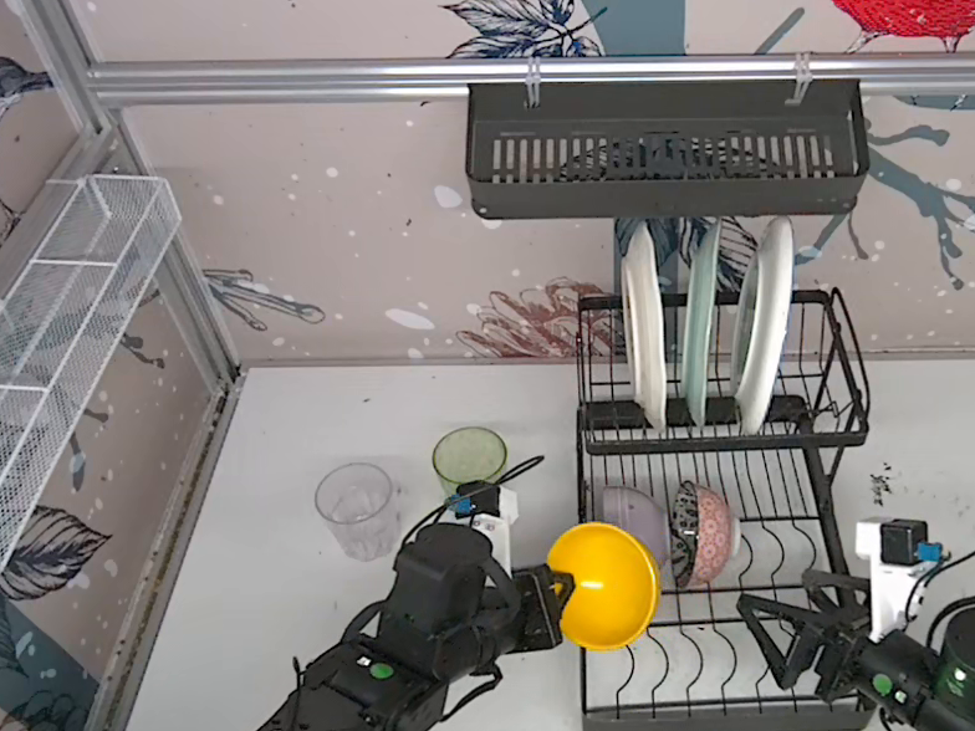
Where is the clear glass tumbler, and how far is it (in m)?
(357, 500), 1.049 m
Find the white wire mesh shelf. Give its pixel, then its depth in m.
(65, 292), 0.869 m
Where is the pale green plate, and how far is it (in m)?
(702, 297), 0.777 m
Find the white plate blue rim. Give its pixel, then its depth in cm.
(764, 335), 77.4 cm
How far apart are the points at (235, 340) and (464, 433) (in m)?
0.423
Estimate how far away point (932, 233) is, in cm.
113.7
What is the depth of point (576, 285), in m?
1.199
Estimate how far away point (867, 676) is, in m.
0.689
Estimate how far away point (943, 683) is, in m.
0.622
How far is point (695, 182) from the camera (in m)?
1.079
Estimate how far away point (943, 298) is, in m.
1.218
